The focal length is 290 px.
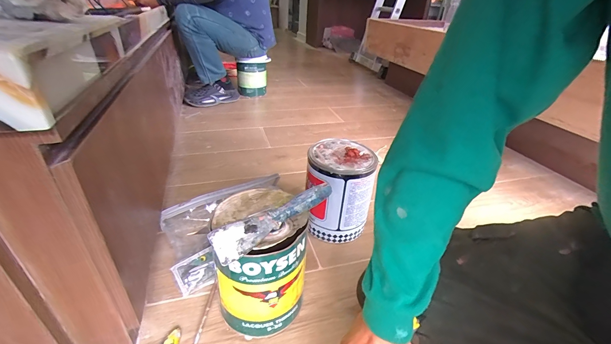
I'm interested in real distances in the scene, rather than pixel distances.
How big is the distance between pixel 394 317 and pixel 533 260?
0.219 metres

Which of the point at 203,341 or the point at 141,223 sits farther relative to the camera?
the point at 141,223

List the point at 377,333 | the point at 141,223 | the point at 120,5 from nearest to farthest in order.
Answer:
the point at 377,333, the point at 141,223, the point at 120,5

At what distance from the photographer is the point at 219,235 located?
42.5 cm

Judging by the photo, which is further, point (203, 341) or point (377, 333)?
point (203, 341)

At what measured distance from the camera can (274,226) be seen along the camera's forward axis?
1.415ft

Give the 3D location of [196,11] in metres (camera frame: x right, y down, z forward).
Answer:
(-0.432, -0.636, 1.144)

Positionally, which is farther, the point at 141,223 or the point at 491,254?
the point at 141,223

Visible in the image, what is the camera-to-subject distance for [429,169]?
26.0 cm

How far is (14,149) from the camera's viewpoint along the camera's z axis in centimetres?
27.2

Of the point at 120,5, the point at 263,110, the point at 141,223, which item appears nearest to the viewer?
the point at 141,223

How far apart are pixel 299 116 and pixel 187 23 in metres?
0.618

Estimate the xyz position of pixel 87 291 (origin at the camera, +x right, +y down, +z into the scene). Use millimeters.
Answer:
(-292, 160, 386)

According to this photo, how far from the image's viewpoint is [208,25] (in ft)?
4.008

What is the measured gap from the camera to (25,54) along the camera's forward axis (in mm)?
238

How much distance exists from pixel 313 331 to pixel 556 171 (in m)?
1.046

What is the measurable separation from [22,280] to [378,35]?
1926 millimetres

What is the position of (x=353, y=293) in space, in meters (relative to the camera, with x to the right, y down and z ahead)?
(0.099, 0.250, 0.593)

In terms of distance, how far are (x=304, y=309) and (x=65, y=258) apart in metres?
0.390

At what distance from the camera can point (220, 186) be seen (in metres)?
0.923

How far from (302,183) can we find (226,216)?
45.4 cm

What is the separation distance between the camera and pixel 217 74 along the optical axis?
4.698ft

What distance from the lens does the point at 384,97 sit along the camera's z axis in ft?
5.978
